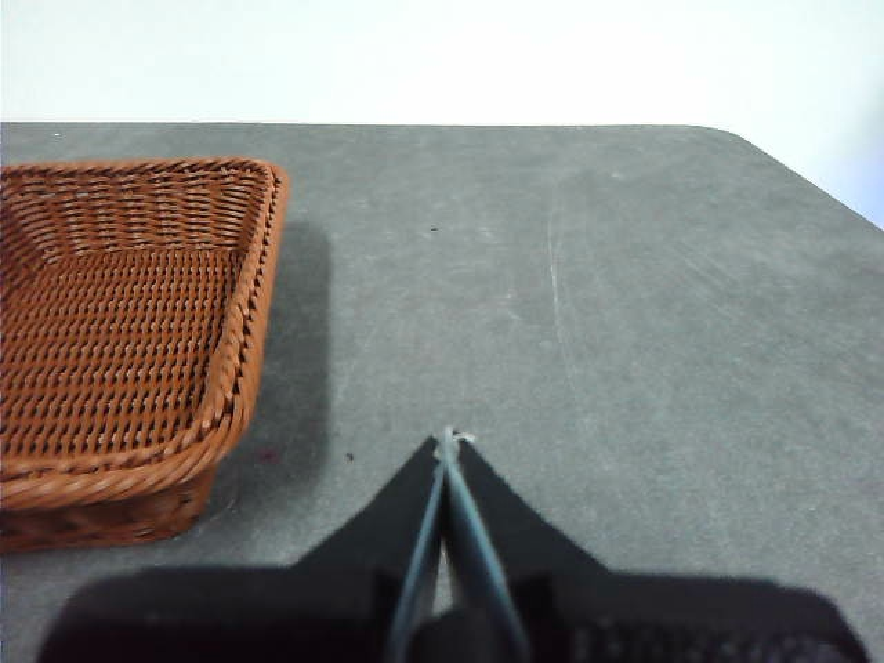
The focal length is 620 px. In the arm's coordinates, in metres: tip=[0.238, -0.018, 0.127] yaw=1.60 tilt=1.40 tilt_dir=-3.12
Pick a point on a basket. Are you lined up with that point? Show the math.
Basket: at (140, 263)
Spot straight below the gripper: below the image
Error right in the image ≈ -0.198 m
Error up in the image ≈ 0.278 m
Image right, in the arm's axes = (cos(yaw), sin(yaw)) = (cos(1.60), sin(1.60)) = (-0.029, 1.000)
Image up, in the arm's axes = (-sin(yaw), cos(yaw)) = (-1.000, -0.029)
Move = error right · image right + error up · image up = -0.198 · (-0.029, 1.000) + 0.278 · (-1.000, -0.029) = (-0.272, -0.206) m
Goal = tip + move = (0.238, -0.018) + (-0.272, -0.206) = (-0.034, -0.224) m
Distance to move = √((-0.272)² + (-0.206)²) = 0.341 m
Lined up (within 0.02 m)? 0.341 ≥ 0.02, so no
